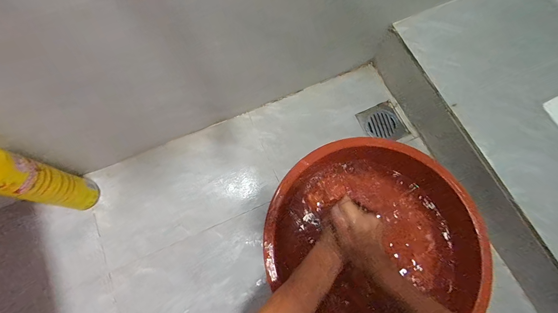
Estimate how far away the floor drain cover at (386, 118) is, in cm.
69.6
